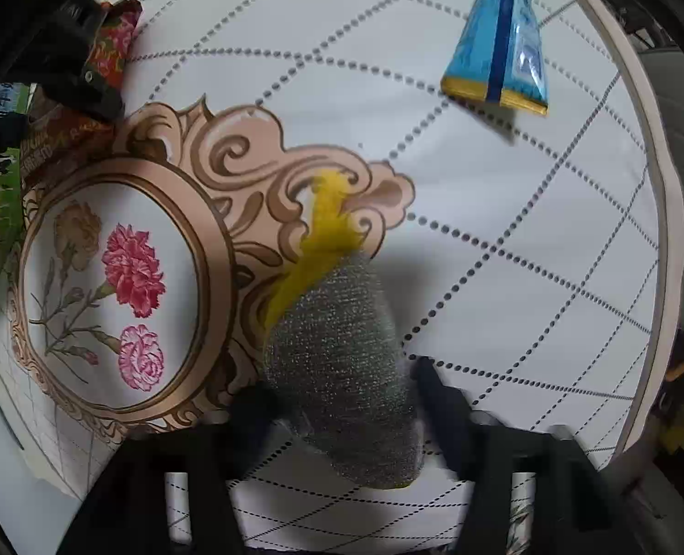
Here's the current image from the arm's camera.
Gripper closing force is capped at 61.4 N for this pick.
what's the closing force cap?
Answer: 61.4 N
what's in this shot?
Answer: A gripper over a white patterned table surface with a fuzzy grey and yellow item between its jaws and some colorful packets near the edges.
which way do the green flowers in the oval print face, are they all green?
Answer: They aren't green; the blooms are pink, red and tan.
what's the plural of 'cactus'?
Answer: It's 'cacti', though 'cactuses' is also accepted.
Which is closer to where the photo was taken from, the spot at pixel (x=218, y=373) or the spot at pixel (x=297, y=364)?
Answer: The spot at pixel (x=297, y=364), by the look of it.
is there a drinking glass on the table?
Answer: No, none in view.
